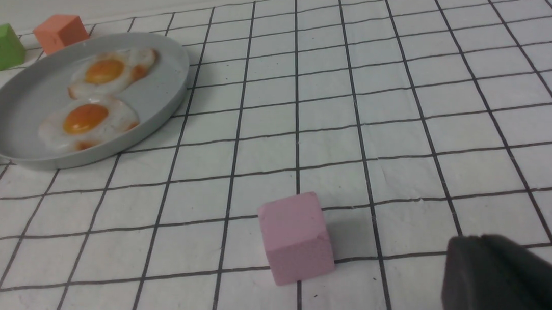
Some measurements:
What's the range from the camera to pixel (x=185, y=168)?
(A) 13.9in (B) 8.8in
(A)
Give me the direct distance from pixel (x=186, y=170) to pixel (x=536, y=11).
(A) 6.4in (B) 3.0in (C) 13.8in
(C)
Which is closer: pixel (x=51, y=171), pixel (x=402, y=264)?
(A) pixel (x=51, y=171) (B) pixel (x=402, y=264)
(B)
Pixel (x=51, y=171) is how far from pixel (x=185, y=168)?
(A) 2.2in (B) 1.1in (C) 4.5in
(C)
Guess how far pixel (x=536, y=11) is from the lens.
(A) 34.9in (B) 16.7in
(B)
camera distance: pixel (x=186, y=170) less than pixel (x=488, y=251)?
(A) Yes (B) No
(B)
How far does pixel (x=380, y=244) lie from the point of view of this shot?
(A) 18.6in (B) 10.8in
(B)
